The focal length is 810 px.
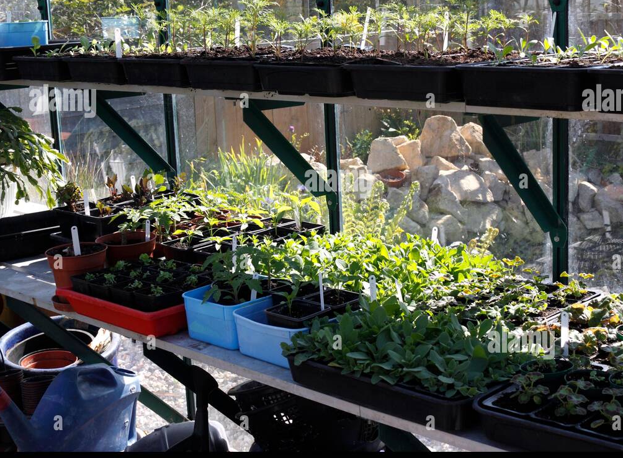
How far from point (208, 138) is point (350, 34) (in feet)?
4.74

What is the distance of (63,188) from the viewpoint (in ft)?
12.8

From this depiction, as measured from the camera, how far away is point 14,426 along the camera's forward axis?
3.05 m

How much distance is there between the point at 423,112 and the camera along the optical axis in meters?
3.31

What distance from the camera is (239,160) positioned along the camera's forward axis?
4089mm

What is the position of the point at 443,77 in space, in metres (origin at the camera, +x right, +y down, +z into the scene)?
(0.37, -0.42, 2.22)

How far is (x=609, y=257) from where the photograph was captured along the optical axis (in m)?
2.83

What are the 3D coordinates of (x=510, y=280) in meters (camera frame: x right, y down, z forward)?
(0.64, 0.17, 2.58)

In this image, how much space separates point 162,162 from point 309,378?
2.13m

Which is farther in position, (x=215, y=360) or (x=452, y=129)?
(x=452, y=129)

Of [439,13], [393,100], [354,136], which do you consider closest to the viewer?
[393,100]

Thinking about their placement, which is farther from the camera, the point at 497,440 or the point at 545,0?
the point at 545,0

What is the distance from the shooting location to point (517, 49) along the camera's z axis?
117 inches

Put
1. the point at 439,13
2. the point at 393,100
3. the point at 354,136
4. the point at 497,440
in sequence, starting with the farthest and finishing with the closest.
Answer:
the point at 354,136, the point at 439,13, the point at 393,100, the point at 497,440

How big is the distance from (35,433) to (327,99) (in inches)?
69.2

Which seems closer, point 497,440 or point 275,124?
point 497,440

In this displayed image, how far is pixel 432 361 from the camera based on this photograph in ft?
6.69

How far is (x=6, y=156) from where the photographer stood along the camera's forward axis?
3.91m

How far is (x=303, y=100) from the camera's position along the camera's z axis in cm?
265

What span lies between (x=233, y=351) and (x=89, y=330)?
76.1 inches

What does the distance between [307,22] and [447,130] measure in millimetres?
773

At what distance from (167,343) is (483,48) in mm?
1440

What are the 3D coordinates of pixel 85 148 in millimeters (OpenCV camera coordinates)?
(-1324, -474, 4771)
